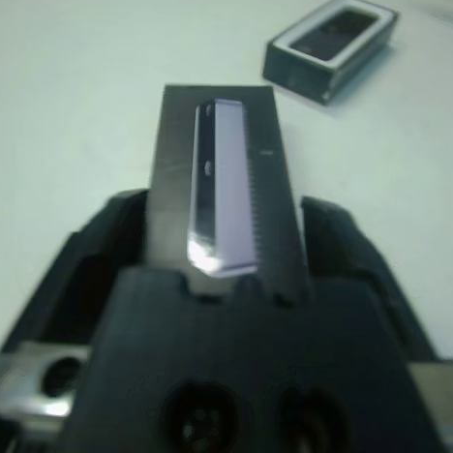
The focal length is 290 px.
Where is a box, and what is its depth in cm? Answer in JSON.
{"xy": [191, 237], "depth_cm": 9.1}
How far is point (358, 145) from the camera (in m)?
0.160
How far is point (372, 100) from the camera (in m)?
0.184
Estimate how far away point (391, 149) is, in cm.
15.9
